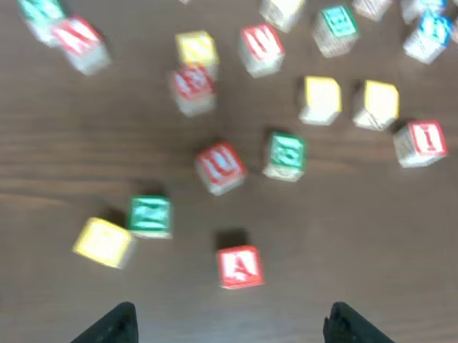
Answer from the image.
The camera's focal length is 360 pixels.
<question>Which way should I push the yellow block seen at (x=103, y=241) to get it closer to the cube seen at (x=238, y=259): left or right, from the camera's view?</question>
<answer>right</answer>
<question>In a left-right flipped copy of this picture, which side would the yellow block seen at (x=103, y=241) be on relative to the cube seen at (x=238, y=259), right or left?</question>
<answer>right</answer>
